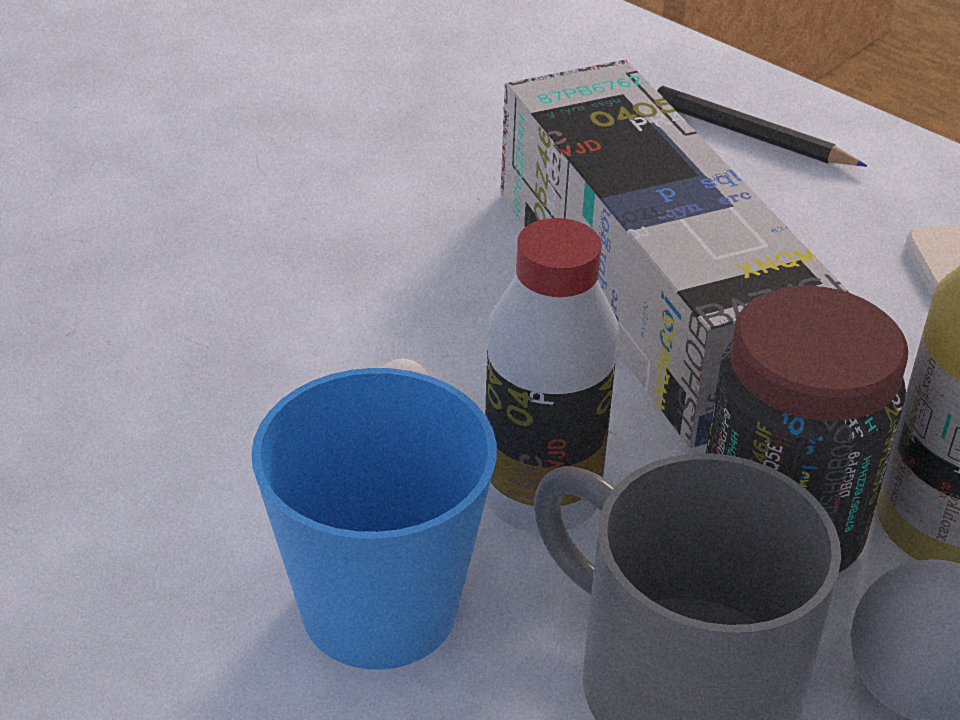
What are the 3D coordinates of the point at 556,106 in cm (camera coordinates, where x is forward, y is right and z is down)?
(72.7, 3.6, -12.0)

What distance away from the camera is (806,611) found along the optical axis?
48.1 centimetres

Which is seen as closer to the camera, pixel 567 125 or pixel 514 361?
pixel 514 361

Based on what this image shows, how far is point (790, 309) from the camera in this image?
22.00 inches

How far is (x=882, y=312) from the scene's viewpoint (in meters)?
0.559

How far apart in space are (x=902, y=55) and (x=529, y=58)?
5.507 ft

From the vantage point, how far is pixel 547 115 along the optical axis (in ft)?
2.365

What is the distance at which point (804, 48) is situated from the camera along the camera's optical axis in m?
2.265

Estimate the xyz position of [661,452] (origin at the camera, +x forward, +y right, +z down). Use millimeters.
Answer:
(645, 76, 39)

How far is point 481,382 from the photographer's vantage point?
67.6 cm

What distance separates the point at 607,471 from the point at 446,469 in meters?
0.098

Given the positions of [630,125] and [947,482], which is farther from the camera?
[630,125]

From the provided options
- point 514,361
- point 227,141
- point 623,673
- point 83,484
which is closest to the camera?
point 623,673

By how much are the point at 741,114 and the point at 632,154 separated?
158 millimetres

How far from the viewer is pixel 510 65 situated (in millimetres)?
886

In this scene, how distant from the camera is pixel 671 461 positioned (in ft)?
1.741

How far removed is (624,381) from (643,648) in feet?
0.668
